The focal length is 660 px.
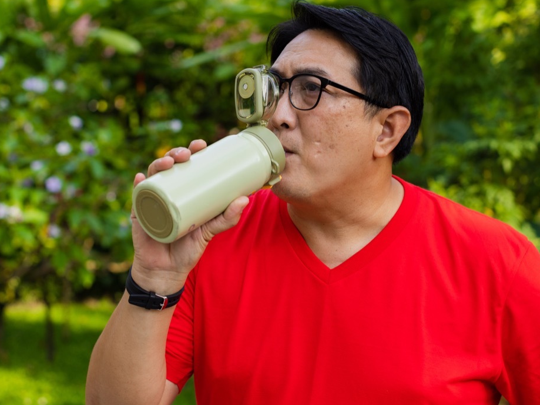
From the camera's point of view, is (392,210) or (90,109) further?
(90,109)

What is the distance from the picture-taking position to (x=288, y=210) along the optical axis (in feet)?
5.62

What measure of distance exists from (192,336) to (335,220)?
17.8 inches

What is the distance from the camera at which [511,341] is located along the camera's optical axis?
1482mm

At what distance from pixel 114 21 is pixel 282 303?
4.23 meters

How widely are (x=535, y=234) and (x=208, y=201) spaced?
2545mm

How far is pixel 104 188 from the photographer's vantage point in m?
4.04

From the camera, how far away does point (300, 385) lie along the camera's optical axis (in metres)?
1.49

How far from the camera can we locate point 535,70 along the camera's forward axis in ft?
11.5

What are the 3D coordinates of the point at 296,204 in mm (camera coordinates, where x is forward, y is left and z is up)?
(1543, -62, -4)

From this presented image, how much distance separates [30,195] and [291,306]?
268 centimetres

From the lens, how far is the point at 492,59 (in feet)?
12.0

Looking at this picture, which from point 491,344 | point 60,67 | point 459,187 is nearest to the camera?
point 491,344

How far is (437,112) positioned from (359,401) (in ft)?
9.27

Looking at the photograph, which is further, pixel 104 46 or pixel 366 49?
pixel 104 46

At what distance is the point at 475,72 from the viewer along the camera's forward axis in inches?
143

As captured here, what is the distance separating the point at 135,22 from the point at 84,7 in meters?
0.48

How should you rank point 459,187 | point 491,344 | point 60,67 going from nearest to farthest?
point 491,344 < point 459,187 < point 60,67

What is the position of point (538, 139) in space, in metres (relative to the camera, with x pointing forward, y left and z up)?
(3.20, -1.29, 0.30)

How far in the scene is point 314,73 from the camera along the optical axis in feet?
4.99

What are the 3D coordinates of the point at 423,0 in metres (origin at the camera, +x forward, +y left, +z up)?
(3.83, -0.89, 1.17)

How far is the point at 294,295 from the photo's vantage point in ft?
5.08

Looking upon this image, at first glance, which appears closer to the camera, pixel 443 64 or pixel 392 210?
pixel 392 210
